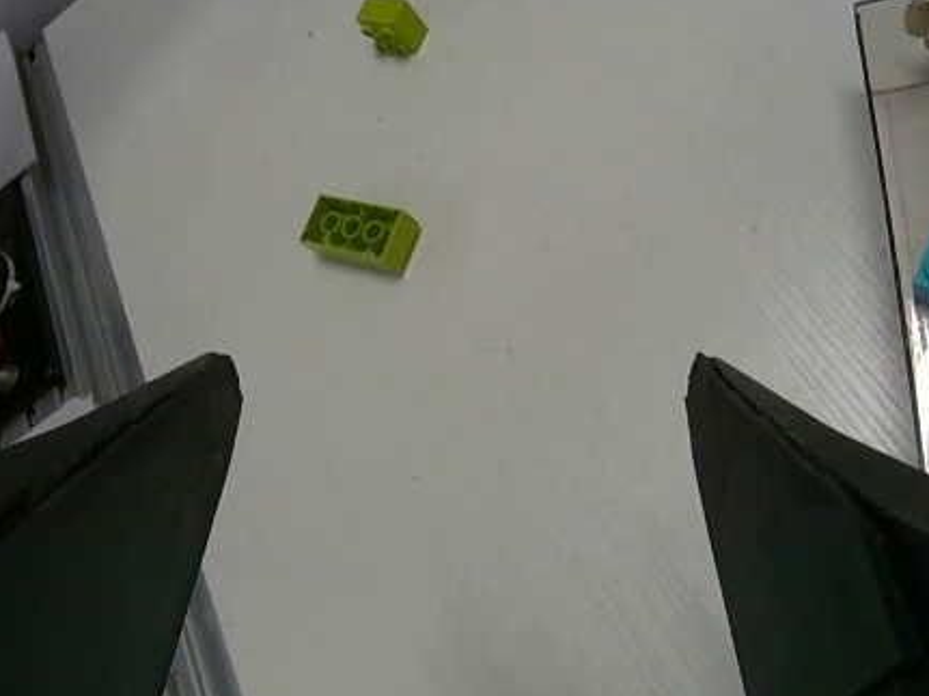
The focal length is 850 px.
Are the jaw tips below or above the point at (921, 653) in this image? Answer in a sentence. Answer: The jaw tips appear above the point at (921, 653) in the image.
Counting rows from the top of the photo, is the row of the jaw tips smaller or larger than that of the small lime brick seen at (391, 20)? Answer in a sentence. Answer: The row number is larger for the jaw tips.
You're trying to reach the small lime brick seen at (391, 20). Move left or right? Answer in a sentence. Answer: To line up with the small lime brick seen at (391, 20), the gripper must shift left.
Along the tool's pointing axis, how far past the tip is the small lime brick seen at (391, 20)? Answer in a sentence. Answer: For the fingertips to be even with the small lime brick seen at (391, 20), the arm must advance 0.374 metres.
